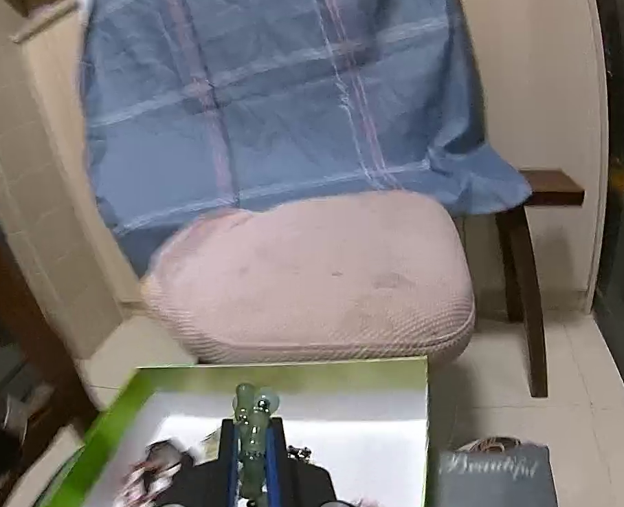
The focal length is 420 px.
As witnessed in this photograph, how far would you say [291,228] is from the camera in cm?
58.4

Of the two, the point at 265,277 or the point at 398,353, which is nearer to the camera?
the point at 398,353

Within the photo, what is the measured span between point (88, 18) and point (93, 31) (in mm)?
46

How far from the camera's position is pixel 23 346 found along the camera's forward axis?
314mm

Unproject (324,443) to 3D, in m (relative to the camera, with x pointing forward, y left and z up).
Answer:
(0.334, -0.013, -0.159)

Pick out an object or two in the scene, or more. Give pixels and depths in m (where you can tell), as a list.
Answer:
- pale green bead bracelet (254, 410)
- grey paper bag (502, 498): 0.250 m
- pink cushion (316, 285): 0.432 m
- blue plaid cloth (282, 71): 0.892 m
- box (124, 402): 0.347 m

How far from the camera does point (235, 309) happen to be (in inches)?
16.45

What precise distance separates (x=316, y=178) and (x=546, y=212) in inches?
23.08

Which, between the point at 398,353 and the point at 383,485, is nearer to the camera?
the point at 383,485

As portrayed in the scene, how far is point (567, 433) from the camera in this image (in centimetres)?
72.3

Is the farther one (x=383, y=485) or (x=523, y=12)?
(x=523, y=12)

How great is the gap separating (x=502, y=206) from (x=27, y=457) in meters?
0.79

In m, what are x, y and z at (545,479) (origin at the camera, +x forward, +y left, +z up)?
(0.268, -0.196, -0.168)

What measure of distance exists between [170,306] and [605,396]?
953 mm

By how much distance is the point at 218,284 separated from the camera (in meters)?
0.47

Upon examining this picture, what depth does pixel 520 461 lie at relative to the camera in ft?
0.93

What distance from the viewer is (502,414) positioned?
2.673 ft

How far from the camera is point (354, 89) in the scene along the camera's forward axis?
2.928ft
